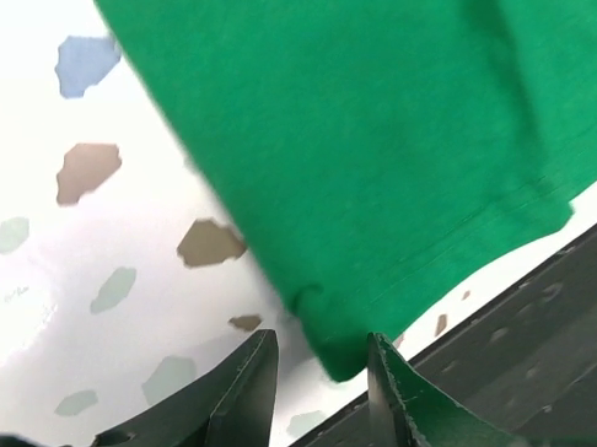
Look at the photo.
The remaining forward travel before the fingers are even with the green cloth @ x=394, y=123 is 2.0 inches.
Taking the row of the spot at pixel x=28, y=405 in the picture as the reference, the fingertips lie above it.
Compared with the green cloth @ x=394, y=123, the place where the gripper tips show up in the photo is lower.
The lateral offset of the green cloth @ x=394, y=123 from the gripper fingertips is 0.9 inches right.
